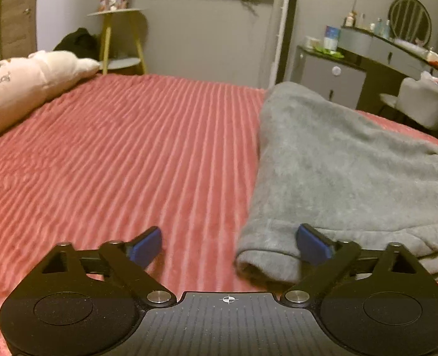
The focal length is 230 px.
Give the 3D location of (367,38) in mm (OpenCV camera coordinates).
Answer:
(915, -862, 1053)

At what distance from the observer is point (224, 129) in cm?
32.9

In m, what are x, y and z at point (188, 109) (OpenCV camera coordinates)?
(-0.051, -0.112, 0.374)

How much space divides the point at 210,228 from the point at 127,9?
171.3 cm

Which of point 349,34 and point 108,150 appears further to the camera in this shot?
point 349,34

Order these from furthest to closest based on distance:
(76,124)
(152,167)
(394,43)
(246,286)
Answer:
(394,43), (76,124), (152,167), (246,286)

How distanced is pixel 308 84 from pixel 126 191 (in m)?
1.387

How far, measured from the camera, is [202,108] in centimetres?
38.0

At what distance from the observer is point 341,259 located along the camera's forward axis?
80 mm

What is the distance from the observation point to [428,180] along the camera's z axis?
197mm

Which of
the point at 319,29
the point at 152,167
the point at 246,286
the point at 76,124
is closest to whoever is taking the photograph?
the point at 246,286

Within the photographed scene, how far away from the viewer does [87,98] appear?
1.275 ft

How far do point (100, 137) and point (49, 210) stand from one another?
0.134 m

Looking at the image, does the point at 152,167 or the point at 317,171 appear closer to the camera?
the point at 317,171

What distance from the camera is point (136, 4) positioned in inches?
58.30

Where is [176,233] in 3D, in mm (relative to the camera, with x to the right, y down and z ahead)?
(-34, 45, 188)

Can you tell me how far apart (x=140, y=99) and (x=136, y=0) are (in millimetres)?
1790

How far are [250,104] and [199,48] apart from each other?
1578mm

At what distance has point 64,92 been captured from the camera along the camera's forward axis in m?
0.406

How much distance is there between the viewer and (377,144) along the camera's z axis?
0.833ft

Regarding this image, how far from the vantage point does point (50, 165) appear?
0.777 feet

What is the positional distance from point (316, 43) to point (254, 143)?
5.022 ft

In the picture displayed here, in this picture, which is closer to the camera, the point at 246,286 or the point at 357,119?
the point at 246,286
